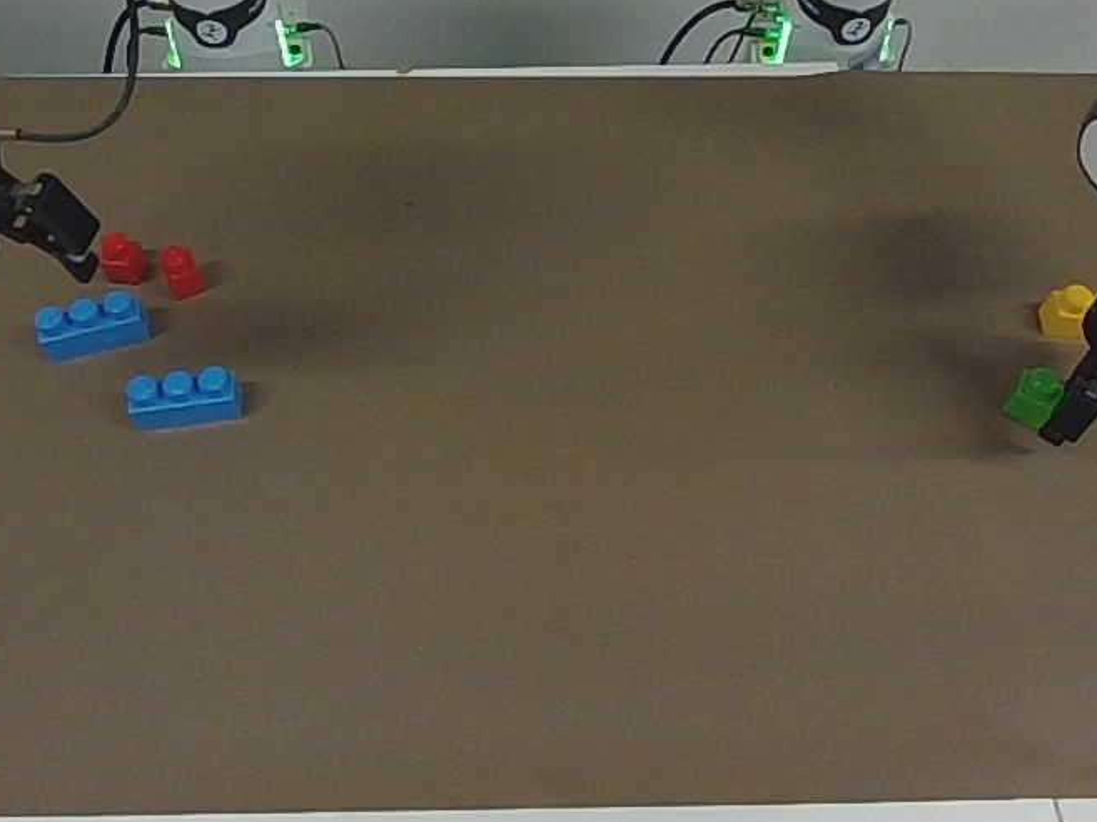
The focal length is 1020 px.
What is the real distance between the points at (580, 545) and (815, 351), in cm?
31.2
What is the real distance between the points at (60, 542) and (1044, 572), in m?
0.86
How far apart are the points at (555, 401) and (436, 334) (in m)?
0.14
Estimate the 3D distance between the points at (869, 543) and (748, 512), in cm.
10.8
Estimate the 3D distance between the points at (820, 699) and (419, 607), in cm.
33.8
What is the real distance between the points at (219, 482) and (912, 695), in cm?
62.4
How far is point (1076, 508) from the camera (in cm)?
92.9
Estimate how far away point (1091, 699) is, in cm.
83.5
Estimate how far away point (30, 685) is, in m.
0.83
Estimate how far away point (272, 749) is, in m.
0.81
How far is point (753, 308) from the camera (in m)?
1.05
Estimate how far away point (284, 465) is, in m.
0.94
